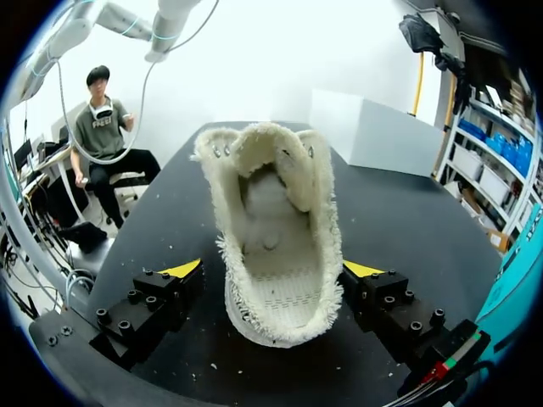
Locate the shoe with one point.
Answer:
(276, 238)

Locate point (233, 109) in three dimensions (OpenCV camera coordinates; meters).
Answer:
(-0.315, -0.749, 1.313)

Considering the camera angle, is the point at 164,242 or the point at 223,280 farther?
the point at 164,242

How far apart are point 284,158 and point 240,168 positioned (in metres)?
0.038

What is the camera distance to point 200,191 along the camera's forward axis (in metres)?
0.234

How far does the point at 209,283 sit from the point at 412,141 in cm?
45.8

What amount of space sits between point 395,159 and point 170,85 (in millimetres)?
1644

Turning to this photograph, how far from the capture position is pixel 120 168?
86.0 cm

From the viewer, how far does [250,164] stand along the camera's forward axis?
14.4cm

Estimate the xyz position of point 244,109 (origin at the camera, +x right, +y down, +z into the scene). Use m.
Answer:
(-0.225, -0.747, 1.322)

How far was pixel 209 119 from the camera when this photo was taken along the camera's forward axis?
1.333 meters

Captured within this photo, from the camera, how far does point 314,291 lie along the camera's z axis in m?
0.114

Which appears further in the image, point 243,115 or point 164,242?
point 243,115

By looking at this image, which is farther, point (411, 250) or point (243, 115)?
point (243, 115)

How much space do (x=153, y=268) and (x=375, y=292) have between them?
0.552 ft

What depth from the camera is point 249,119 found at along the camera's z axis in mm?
1377

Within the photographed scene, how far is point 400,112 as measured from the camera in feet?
0.867

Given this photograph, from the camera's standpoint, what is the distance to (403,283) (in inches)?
2.45
